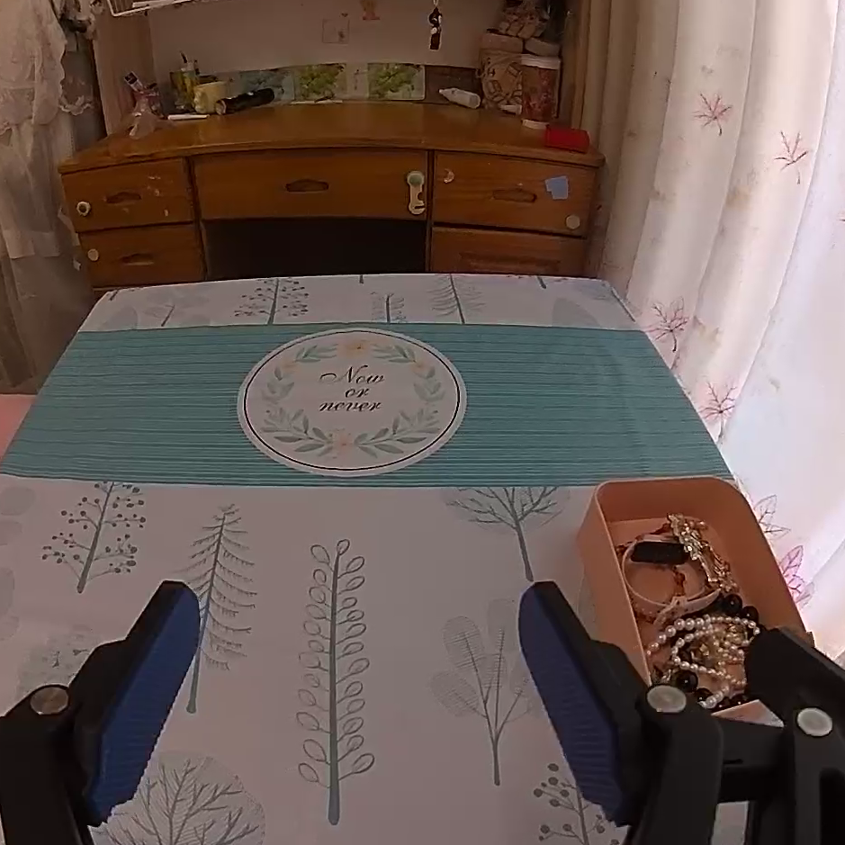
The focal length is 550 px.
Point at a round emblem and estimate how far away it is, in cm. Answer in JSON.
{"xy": [354, 401], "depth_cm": 48.7}
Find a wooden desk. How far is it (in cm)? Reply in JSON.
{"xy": [331, 176], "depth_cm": 103.1}
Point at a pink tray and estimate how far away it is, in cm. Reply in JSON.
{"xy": [673, 491], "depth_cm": 35.7}
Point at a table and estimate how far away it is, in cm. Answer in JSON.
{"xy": [286, 590], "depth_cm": 35.1}
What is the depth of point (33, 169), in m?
1.066
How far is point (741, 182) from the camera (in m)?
0.488
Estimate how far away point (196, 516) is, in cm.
39.6
